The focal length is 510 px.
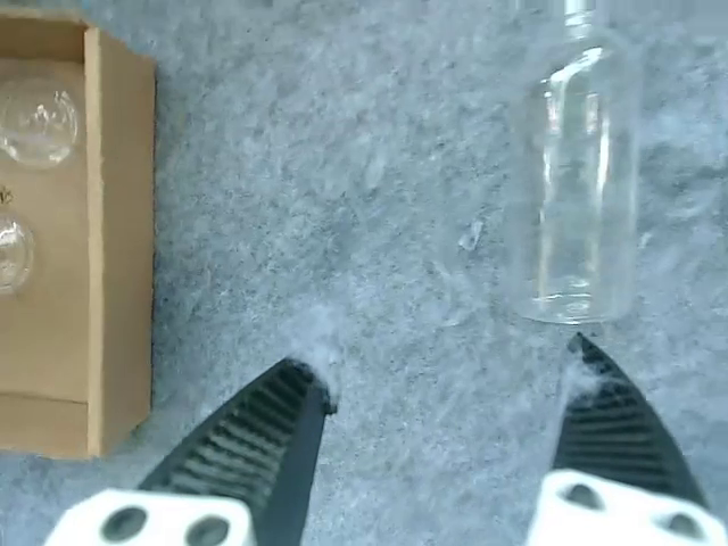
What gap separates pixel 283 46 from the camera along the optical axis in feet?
0.658

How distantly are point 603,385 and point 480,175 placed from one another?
114 mm

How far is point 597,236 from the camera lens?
0.199m

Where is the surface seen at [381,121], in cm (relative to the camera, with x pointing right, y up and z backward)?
(0.7, 5.9, -20.1)

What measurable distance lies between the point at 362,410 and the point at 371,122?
0.120 metres

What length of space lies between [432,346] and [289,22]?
14.0 cm

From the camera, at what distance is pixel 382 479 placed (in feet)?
0.738

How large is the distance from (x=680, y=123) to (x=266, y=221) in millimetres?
162

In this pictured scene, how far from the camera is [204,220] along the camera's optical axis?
21.6 centimetres

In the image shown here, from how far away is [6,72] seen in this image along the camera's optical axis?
0.212m

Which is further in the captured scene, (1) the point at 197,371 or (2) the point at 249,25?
(1) the point at 197,371

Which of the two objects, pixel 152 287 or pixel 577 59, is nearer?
pixel 577 59

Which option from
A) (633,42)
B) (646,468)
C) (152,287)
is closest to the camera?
(646,468)

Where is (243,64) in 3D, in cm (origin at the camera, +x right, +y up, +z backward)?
(-4.7, 8.2, -20.3)

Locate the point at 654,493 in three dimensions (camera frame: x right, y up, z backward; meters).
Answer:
(0.044, -0.033, -0.077)

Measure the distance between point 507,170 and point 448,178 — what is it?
0.023 metres

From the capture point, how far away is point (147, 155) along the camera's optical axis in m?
0.204

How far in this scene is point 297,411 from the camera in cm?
10.7

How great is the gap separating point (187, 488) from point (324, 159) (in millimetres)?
147

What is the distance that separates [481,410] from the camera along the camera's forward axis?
0.215 meters

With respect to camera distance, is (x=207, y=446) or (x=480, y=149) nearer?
(x=207, y=446)

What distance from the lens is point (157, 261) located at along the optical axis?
8.69 inches

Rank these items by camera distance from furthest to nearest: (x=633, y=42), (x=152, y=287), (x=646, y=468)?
(x=152, y=287), (x=633, y=42), (x=646, y=468)
